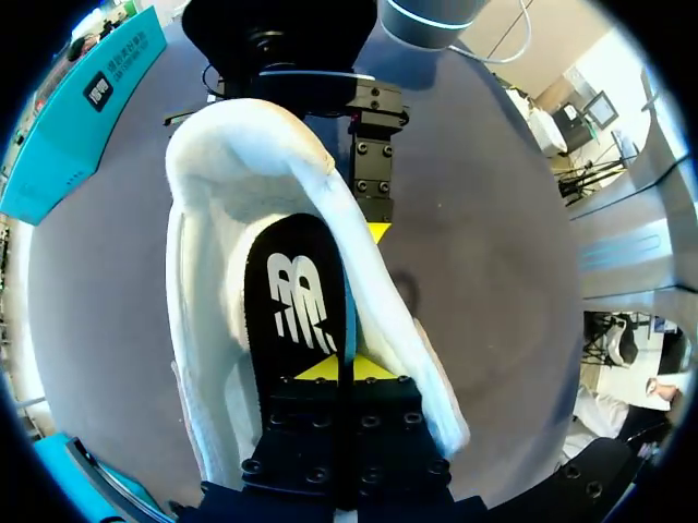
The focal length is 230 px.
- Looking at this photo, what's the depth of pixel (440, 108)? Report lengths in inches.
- Approximately 8.0 inches.
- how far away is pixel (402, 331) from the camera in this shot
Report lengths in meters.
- Somewhere near 0.077 meters.
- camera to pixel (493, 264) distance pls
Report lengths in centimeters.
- That's 18.1 centimeters.
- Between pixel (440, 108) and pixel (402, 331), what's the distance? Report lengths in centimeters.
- 25.6 centimeters
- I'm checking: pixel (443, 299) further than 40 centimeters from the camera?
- No
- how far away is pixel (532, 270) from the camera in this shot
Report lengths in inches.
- 7.4 inches, roughly.
